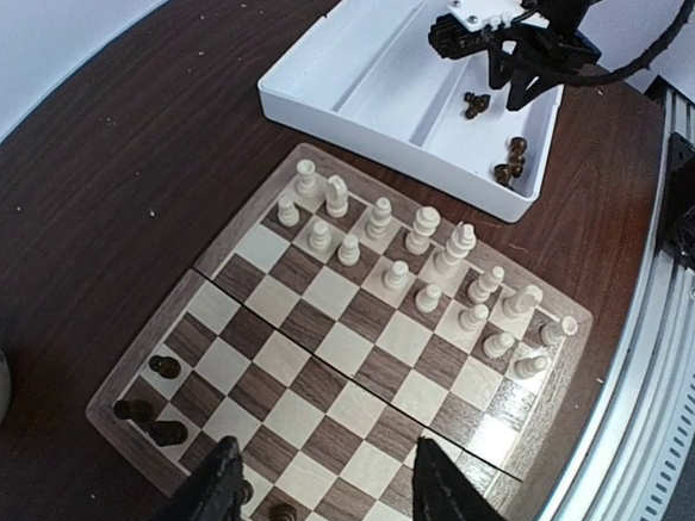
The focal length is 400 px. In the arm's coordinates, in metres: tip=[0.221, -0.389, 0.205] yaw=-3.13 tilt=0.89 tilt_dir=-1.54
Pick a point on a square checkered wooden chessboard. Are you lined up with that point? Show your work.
Square checkered wooden chessboard: at (343, 352)
Where the gripper would land if lowered straight down: (332, 445)
Gap right in the picture: about 0.007 m
Gap up in the picture: about 0.063 m
Picture right, in the arm's axes = (cos(yaw), sin(yaw)) = (cos(-3.13), sin(-3.13)) = (-1.000, -0.012)
Picture up, in the arm's axes = (-sin(yaw), cos(yaw)) = (0.012, -1.000)
Move = gap right * picture right + gap up * picture up = 0.007 * (-1.000, -0.012) + 0.063 * (0.012, -1.000) = (-0.006, -0.063) m
Goal = tip + move = (0.221, -0.389) + (-0.006, -0.063) = (0.215, -0.452) m
Distance to move = sqrt((-0.006)^2 + (-0.063)^2) = 0.063 m
Lined up (within 0.02 m)? 0.063 >= 0.02, so no
